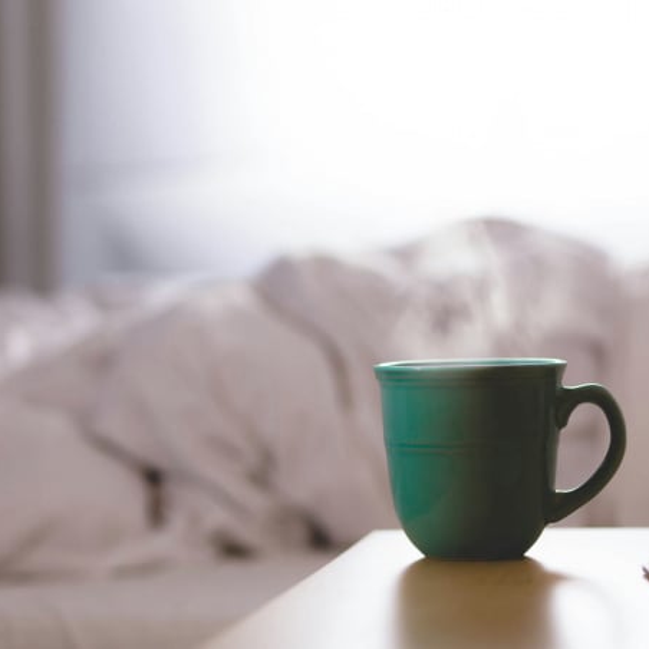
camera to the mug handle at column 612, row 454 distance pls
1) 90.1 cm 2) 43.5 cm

1)

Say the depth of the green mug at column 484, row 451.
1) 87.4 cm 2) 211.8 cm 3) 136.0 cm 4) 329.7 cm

1)

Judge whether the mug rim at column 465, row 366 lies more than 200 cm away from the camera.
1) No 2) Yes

1)

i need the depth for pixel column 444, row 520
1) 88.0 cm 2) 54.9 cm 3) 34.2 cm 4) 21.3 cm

1)

